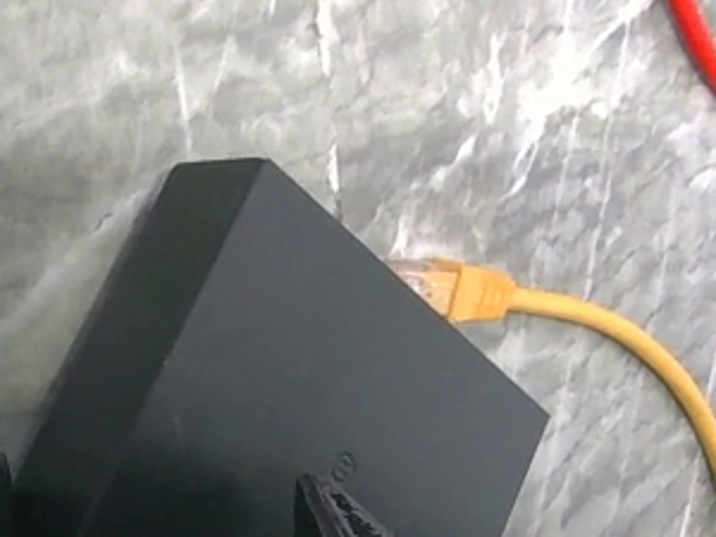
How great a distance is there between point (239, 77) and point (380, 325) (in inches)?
2.27

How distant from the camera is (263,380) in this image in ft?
0.481

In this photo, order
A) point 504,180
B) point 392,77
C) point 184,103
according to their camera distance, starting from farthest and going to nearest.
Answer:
point 504,180, point 392,77, point 184,103

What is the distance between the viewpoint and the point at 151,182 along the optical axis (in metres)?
0.171

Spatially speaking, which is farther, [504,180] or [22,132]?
[504,180]

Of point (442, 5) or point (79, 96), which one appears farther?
point (442, 5)

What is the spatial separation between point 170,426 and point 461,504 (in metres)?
0.070

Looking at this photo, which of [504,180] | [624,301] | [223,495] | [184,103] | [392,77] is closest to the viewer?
[223,495]

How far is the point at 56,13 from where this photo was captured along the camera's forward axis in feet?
0.518

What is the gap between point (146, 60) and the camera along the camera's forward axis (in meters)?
0.170

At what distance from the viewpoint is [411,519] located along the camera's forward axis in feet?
0.567

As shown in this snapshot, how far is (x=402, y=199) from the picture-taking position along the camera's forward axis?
0.215 metres

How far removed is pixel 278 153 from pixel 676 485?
18.1 cm

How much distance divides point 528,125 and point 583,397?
0.247 ft

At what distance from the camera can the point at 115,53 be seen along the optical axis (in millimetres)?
166

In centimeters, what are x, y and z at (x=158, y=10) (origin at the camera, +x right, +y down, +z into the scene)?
(-3.6, -4.7, 17.2)

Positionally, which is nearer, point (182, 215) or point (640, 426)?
point (182, 215)

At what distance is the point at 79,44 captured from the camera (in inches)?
6.34

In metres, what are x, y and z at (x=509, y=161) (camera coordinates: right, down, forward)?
(0.036, -0.025, 0.241)

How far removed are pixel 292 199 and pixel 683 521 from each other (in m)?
0.211

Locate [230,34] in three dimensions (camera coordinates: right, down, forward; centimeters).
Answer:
(-2.5, -4.4, 18.3)

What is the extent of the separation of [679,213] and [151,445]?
205 millimetres

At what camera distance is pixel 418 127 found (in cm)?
21.9
